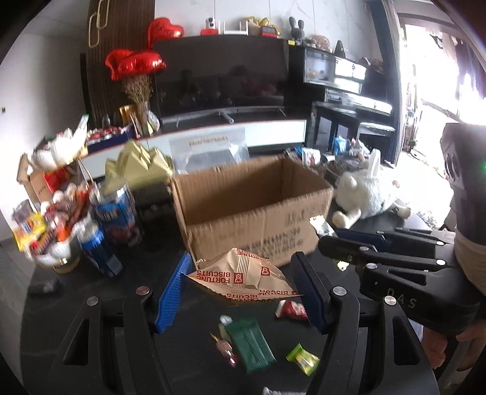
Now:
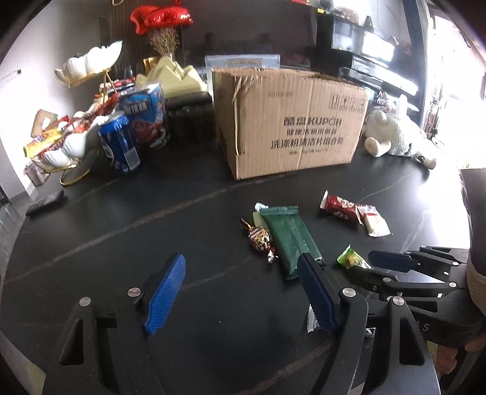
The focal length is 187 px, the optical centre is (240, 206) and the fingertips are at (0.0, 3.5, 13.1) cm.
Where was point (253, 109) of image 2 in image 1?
[207, 251]
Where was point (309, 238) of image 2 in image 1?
[264, 344]
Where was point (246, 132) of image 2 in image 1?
[204, 267]
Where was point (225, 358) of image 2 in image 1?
out of view
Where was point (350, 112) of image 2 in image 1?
[310, 218]
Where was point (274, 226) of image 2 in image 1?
[235, 339]
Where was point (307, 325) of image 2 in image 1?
out of view
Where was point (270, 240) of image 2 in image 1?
[232, 351]
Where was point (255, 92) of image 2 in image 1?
[207, 240]
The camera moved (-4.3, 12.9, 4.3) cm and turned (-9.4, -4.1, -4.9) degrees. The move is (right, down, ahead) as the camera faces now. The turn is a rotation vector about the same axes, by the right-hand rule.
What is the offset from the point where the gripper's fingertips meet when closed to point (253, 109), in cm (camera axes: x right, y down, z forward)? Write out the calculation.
Same point in image 1: (207, 251)
Lens distortion: too large to triangulate
Depth ≈ 19.6 cm
Right of the camera ≈ 1.4 cm
Down from the camera ≈ -11.3 cm
From the fingertips = (right, down, depth) - fingertips = (1.4, -11.3, 19.6) - (0.0, 3.5, 13.1) = (1.4, -14.8, 6.5) cm
Between the fingers? no
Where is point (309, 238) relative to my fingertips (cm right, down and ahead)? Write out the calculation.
Same point in image 1: (264, 344)
Lens distortion: too large to triangulate
Depth ≈ 20.1 cm
Right of the camera ≈ 7.8 cm
Down from the camera ≈ 3.6 cm
From the fingertips = (right, down, depth) - fingertips = (7.8, 3.6, 20.1) - (0.0, 3.5, 13.1) = (7.8, 0.1, 7.0) cm
Between the fingers? no
